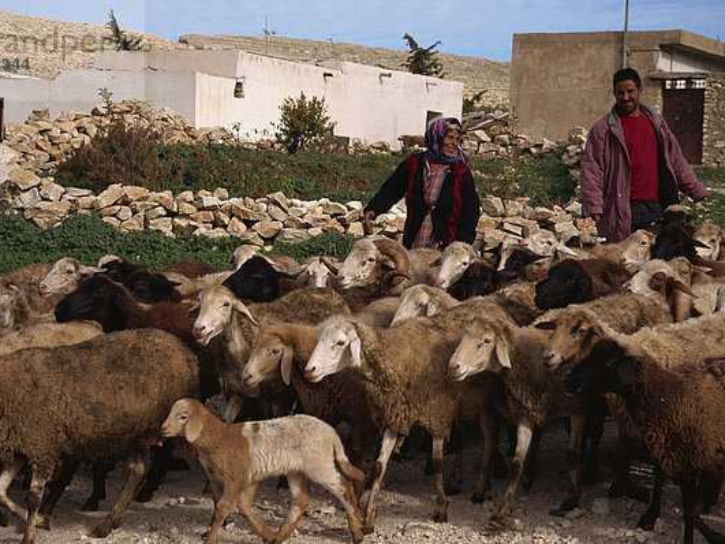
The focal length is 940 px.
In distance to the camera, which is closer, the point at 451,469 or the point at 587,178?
the point at 451,469

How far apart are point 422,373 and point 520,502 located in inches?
40.2

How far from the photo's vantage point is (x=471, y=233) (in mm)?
8790

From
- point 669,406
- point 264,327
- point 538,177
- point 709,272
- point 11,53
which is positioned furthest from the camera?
point 11,53

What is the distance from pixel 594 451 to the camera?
19.9ft

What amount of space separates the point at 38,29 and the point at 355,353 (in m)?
58.0

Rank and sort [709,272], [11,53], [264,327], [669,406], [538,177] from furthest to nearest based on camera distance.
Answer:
1. [11,53]
2. [538,177]
3. [709,272]
4. [264,327]
5. [669,406]

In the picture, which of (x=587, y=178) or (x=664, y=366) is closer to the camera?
(x=664, y=366)

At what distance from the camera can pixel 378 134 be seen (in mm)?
29871

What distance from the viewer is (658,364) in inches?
200

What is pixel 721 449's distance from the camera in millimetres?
4845

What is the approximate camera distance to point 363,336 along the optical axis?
17.8ft

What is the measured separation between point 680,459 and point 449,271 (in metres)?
3.17

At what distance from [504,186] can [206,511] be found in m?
13.5

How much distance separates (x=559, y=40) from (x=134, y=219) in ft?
53.4

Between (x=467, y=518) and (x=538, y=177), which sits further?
(x=538, y=177)

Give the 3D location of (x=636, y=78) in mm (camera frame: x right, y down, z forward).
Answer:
(2354, -1658, 8068)

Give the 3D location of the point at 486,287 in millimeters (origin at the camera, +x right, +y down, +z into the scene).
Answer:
(1003, 127, 7575)

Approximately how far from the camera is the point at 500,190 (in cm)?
1809

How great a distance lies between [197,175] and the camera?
56.7 ft

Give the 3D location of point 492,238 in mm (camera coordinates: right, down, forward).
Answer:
(1828, -472, 13225)

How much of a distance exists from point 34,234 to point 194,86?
9.14 metres

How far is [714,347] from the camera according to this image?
5.64 meters
